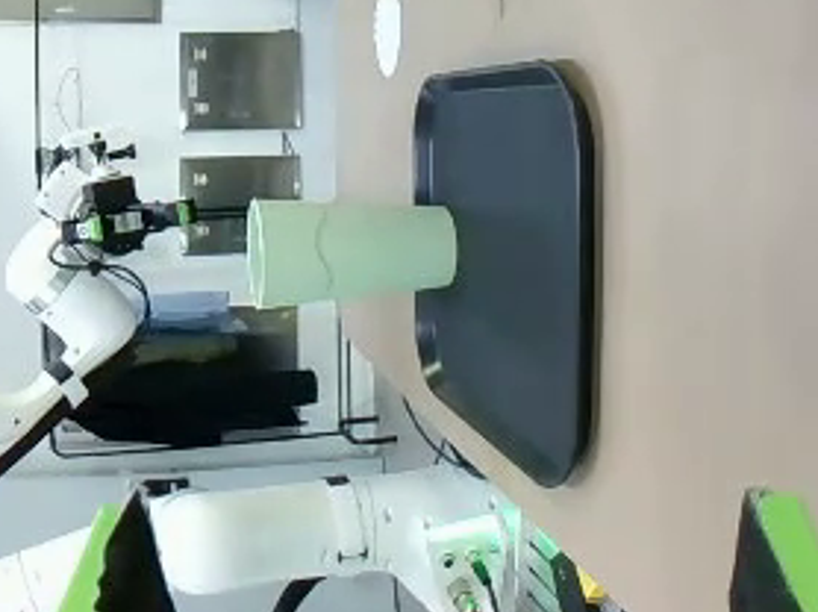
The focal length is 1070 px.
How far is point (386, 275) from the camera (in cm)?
82.9
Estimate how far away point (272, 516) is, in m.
1.088
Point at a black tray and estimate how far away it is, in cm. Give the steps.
Location: (501, 136)
Edge pixels: (502, 69), (507, 457)
Span in the image = √((507 − 502)² + (457 − 69)²) = 388 px
Actual span ≈ 26.3 cm
Depth = focal length × actual span / span in the image = 1070 × 26.3 / 388 = 72.5 cm
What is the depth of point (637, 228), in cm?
55.5
